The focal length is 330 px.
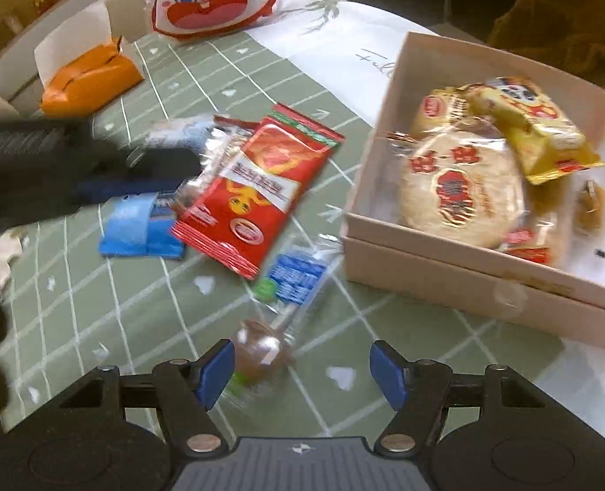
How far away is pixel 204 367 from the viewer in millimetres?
93

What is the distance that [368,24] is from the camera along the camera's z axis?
1.139 ft

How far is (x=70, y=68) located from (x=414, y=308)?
1.723ft

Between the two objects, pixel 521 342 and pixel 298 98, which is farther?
pixel 298 98

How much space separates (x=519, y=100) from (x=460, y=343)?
164 mm

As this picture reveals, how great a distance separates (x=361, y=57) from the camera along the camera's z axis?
0.31 m

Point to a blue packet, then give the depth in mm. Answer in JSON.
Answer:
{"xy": [137, 231], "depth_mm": 241}

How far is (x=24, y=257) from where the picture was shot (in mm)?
282

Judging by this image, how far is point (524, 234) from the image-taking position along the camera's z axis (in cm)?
15.0

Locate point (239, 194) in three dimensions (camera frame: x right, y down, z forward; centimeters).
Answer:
(-4.2, -3.5, 21.9)

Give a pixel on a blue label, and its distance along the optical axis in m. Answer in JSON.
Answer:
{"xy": [292, 279], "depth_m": 0.202}

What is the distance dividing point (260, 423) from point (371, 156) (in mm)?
157

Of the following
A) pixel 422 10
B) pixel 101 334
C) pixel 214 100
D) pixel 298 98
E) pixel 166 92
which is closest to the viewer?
pixel 101 334

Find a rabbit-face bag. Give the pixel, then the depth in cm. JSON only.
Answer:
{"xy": [213, 1], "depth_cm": 37.0}

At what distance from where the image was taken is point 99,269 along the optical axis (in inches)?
9.62

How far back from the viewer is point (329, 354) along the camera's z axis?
178 millimetres

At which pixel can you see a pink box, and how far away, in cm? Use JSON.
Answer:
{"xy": [451, 274], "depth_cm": 14.4}

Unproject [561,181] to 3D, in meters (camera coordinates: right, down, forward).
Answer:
(0.166, -0.045, 0.162)

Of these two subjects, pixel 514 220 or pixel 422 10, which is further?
pixel 422 10

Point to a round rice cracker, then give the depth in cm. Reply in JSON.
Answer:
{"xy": [460, 190], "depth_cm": 17.1}

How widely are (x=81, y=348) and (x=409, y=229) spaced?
24.8cm

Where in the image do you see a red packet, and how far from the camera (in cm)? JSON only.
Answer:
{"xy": [262, 182], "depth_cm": 22.4}

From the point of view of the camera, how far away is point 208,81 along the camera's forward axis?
35.1 cm
